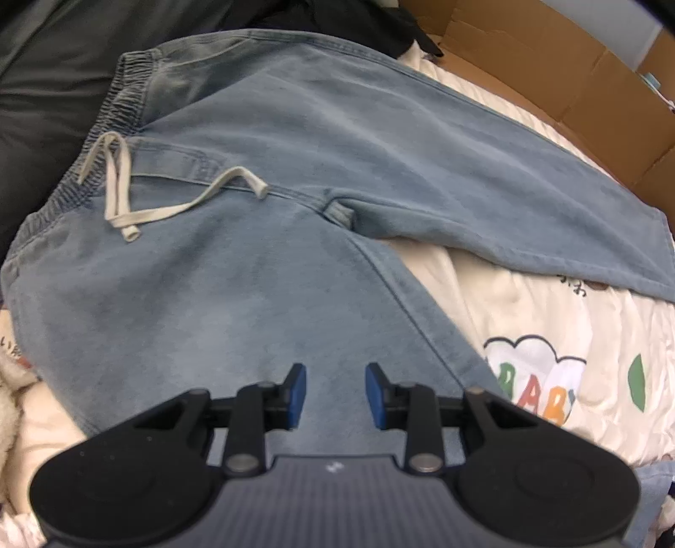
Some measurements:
the surface at [460, 364]/the surface at [554, 340] closer to camera: surface at [460, 364]
est. distance the surface at [360, 58] to the surface at [586, 155] (centimetres): 47.5
distance camera to the surface at [586, 155] (centimetres): 41.7
